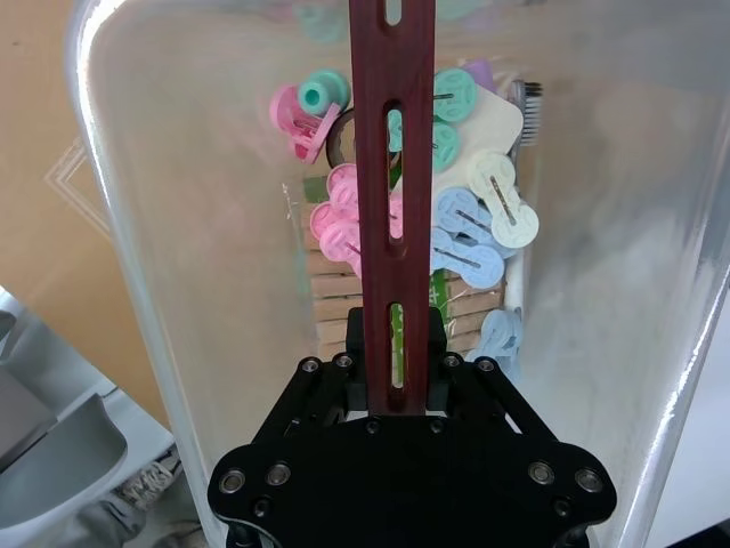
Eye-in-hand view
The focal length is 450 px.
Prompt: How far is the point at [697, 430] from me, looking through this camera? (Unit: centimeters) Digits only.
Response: 40.9

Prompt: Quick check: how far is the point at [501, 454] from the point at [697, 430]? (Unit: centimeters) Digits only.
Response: 41.6

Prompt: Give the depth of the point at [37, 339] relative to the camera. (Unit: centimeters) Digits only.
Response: 61.2

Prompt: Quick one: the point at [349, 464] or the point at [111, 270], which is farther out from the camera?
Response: point at [111, 270]

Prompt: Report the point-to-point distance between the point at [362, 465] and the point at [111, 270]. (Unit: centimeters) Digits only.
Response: 41.5

